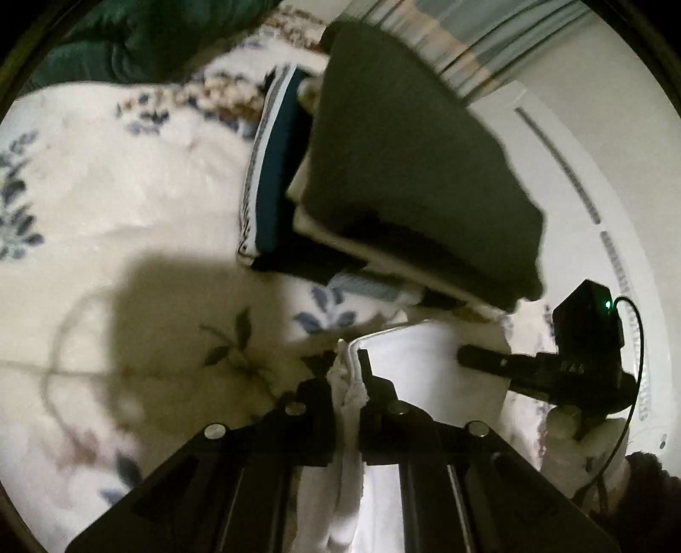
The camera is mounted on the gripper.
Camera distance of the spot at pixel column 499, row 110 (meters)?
It's roughly 0.995 meters from the lens.
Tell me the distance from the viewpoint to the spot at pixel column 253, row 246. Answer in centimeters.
That's 13.6 centimeters.
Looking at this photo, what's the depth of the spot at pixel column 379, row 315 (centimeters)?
It's about 20.5 centimeters away.
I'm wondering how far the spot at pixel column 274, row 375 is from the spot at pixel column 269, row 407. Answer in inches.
Looks like 0.7 inches.
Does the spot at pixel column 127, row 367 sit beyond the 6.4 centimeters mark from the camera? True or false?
True.
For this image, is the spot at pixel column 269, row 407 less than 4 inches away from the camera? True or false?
False.
